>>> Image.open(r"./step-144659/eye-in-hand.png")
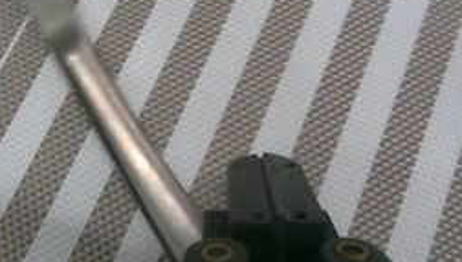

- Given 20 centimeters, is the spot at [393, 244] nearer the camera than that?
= yes
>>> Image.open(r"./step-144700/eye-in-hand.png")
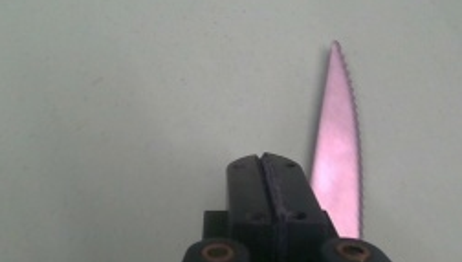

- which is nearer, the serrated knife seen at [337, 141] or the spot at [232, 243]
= spot at [232, 243]
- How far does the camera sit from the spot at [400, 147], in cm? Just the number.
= 13.5
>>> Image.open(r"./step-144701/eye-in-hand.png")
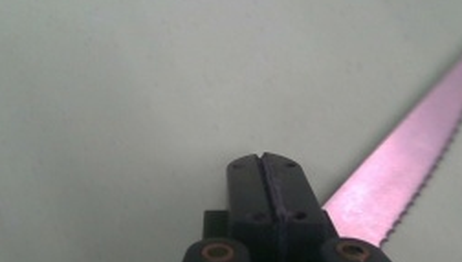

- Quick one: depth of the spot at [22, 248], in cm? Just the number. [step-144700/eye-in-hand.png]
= 13.4
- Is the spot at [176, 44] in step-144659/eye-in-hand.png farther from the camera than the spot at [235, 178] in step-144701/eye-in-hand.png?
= yes
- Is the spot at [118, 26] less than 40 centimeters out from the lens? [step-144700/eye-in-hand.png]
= yes
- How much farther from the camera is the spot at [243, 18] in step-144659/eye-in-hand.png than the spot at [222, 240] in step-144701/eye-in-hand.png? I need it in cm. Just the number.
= 5.2
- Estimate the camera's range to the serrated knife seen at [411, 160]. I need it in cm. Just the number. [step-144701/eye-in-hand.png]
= 11.4
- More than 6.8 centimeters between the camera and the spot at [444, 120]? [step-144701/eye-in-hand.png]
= yes
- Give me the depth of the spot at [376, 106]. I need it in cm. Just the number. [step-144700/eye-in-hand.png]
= 14.1
